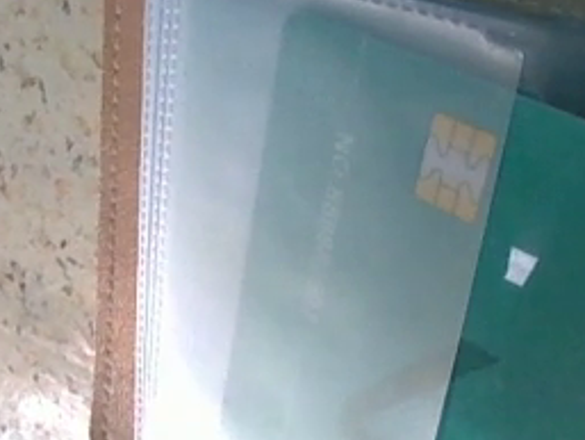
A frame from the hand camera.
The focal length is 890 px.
1. How far off is the spot at pixel (194, 7) from whoever took this picture? Reply in plain English.
I'd say 0.122 meters.
2. Is the camera more than 0.08 meters away from the spot at pixel (497, 147)? True or false?
true
3. what is distance between the spot at pixel (394, 46) and the spot at pixel (33, 368)
Reply in plain English.
Looks like 0.128 meters.
4. I'm wondering how far the spot at pixel (533, 384) is from the spot at pixel (497, 147). Reply in plain English.
It comes to 0.028 meters.
5. Depth reading at the spot at pixel (533, 384)? Reply in plain English.
Around 0.100 meters.
6. Work out how far the spot at pixel (383, 49) is from the spot at pixel (69, 395). Reply in plain English.
I'd say 0.119 meters.
7. Depth of the spot at pixel (69, 395) from the viewer? Reply in plain English.
0.191 meters from the camera.
8. Range to the spot at pixel (394, 46)? Reply in plain English.
0.101 meters, roughly.
